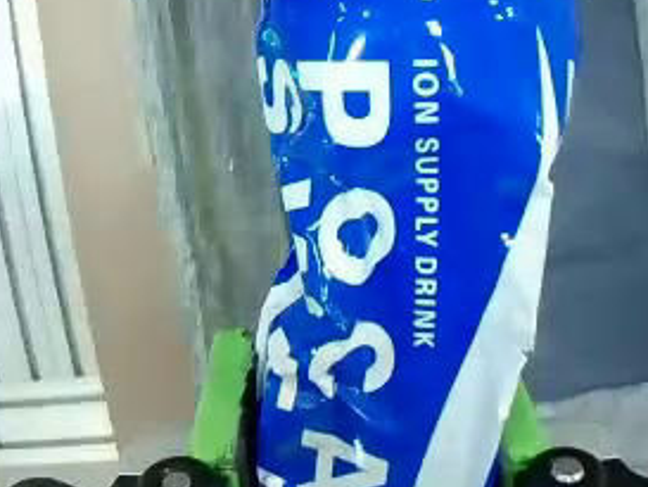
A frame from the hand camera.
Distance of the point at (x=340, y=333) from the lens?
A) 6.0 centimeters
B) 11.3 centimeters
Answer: B
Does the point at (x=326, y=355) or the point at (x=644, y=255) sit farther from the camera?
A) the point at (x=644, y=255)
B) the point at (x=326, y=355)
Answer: A
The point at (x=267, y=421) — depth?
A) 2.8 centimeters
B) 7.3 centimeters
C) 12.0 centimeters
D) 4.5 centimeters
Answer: C
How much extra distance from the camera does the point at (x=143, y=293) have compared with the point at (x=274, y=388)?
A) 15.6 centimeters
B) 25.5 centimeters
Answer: B
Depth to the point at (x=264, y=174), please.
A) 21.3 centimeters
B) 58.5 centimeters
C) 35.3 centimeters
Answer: C
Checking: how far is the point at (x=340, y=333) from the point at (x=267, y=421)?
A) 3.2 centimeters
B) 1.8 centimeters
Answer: B
